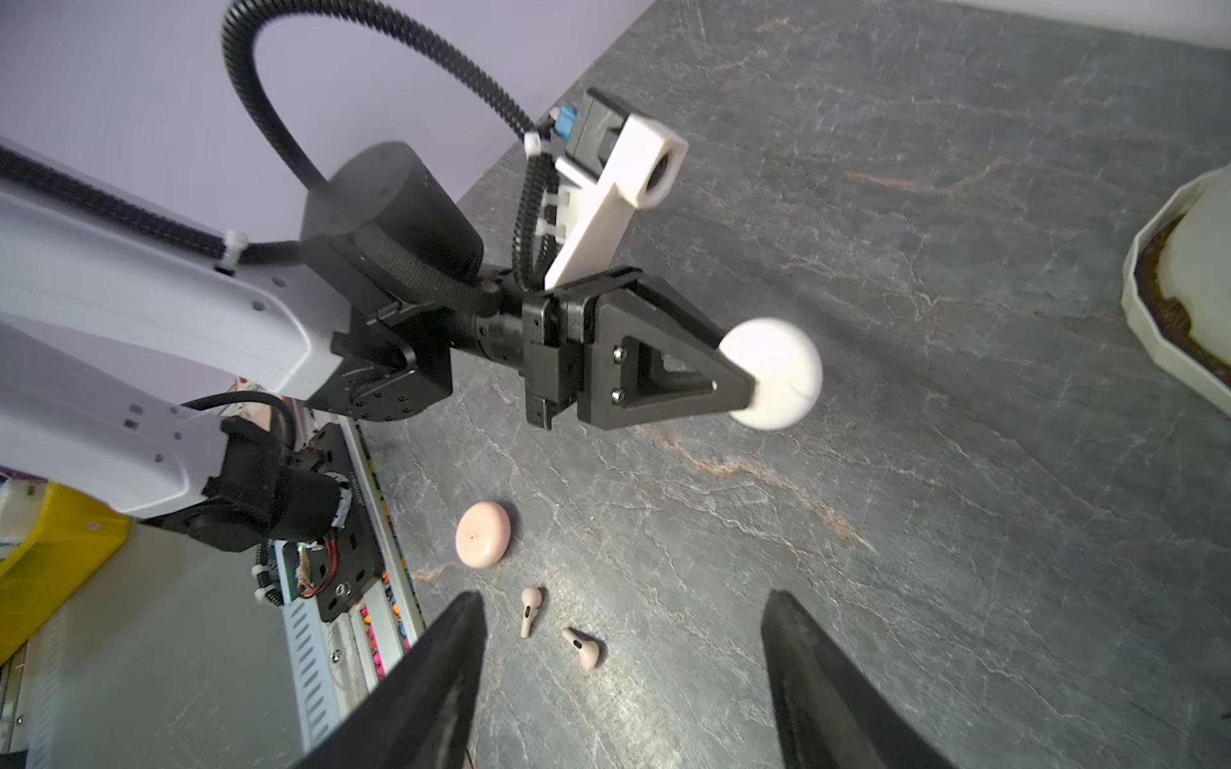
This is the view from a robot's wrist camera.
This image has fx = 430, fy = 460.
**Question:** In this image, is the pink puck @ (x=485, y=521) narrower than 30 mm? Yes or no?
**Answer:** No.

**Question:** what is distance between the white earbud @ (x=532, y=596) and the pink puck @ (x=485, y=521)
**Answer:** About 69 mm.

**Question:** Tell me the distance from the camera to the pink puck @ (x=485, y=521).
**Answer:** About 356 mm.

